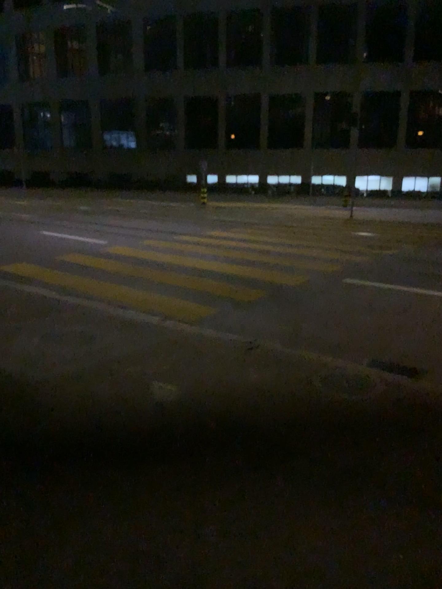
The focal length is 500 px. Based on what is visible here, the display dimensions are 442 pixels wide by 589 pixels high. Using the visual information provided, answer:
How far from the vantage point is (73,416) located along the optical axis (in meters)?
3.12

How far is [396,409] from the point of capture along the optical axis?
125 inches

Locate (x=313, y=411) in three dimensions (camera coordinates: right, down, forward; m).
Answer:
(0.59, 0.79, 3.16)

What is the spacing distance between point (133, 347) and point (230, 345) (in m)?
0.86

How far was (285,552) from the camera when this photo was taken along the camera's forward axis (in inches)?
77.8

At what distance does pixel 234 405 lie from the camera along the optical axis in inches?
129

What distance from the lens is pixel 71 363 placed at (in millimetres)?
4000

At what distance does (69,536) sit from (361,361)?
272cm

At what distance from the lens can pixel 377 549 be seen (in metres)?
1.98

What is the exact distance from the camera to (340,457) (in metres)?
2.62

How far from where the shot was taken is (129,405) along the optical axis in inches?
129

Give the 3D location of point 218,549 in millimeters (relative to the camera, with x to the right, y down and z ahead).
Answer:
(-5, 1055, 1993)

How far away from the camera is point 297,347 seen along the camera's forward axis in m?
4.41

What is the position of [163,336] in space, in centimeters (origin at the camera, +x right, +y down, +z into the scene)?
(-53, 45, 466)

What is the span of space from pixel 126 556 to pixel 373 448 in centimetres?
144
